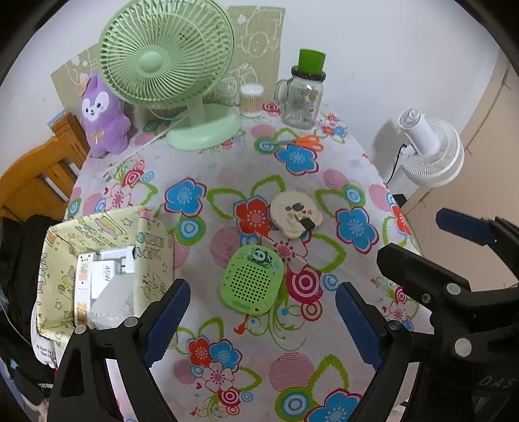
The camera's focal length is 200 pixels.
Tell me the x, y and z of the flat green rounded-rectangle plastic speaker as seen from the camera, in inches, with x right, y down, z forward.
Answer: (-0.5, 2.7, 9.7)
